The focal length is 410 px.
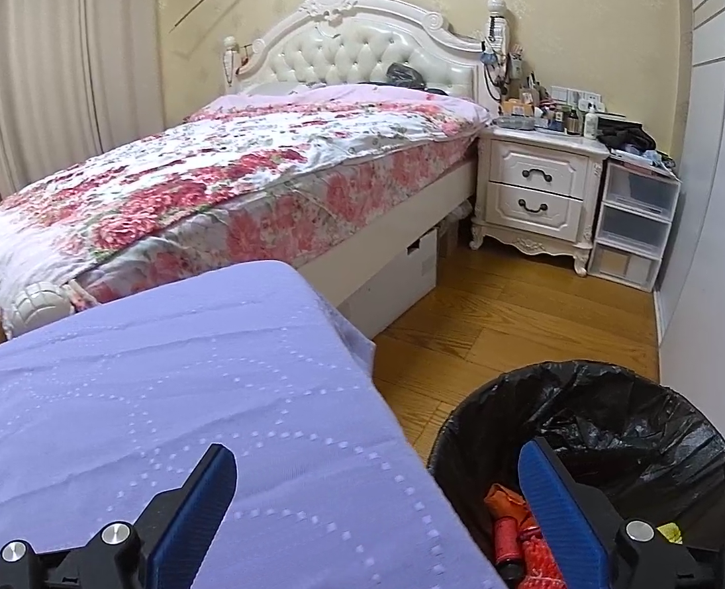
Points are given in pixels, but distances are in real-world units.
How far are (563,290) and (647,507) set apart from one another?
1.361 metres

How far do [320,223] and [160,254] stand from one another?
39.4cm

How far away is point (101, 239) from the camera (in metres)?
0.502

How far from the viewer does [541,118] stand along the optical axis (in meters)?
1.592

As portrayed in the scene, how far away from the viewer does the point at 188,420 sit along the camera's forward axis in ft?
0.676

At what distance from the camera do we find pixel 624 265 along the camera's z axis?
58.37 inches

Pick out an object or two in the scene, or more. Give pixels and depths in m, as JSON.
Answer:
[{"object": "lilac cloth-covered table", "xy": [106, 427], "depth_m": 0.203}]

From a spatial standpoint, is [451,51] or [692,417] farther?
[451,51]

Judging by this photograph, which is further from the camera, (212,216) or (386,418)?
(212,216)

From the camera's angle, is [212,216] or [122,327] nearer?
[122,327]

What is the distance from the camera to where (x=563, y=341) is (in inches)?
48.08

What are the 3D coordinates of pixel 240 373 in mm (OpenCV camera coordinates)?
(-75, 47, 237)

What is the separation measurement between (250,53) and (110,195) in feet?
7.383

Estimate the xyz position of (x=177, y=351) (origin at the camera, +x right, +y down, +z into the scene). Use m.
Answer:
(-0.130, 0.037, 0.262)

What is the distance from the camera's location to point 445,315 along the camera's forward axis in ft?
4.541

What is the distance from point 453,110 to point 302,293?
4.354ft

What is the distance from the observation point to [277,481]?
0.171 m

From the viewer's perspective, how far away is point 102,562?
53mm
